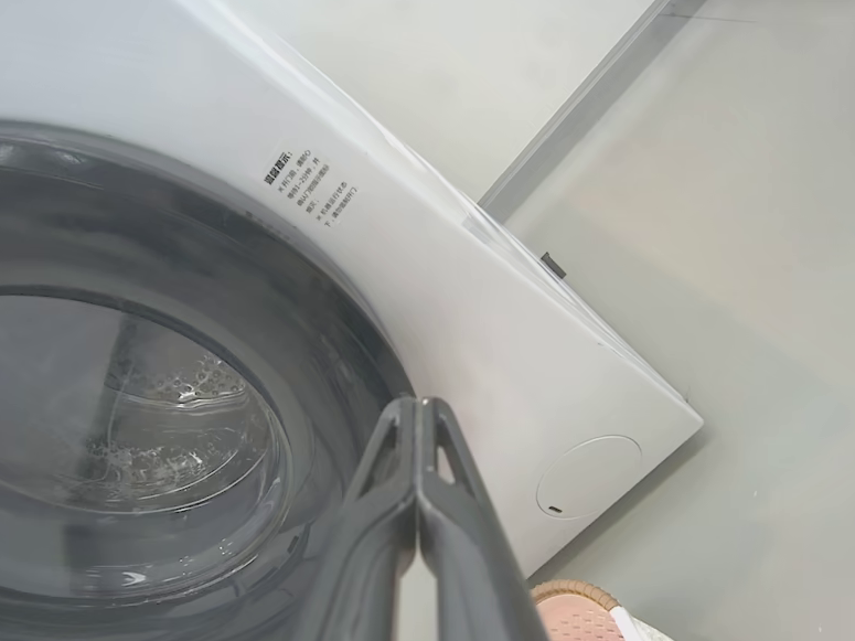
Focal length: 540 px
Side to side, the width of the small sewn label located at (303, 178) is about 32 mm.
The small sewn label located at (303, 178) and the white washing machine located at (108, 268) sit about 124 mm from each other.
